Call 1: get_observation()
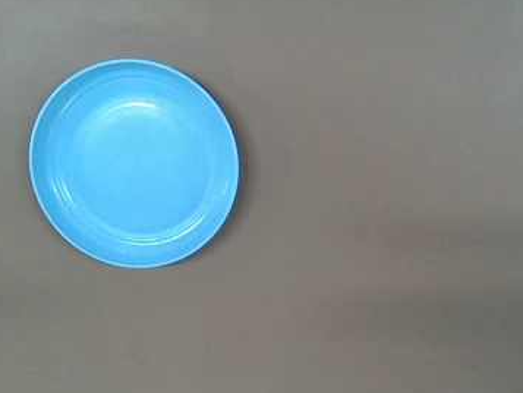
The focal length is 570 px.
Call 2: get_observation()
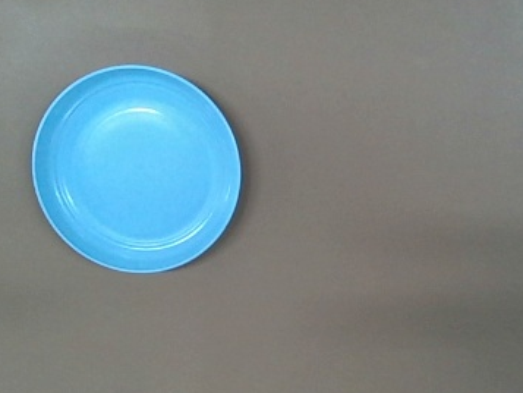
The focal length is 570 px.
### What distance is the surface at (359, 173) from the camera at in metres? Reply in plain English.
0.557m from the camera.

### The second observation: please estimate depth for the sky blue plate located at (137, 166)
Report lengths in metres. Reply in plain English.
The sky blue plate located at (137, 166) sits about 0.558m away.

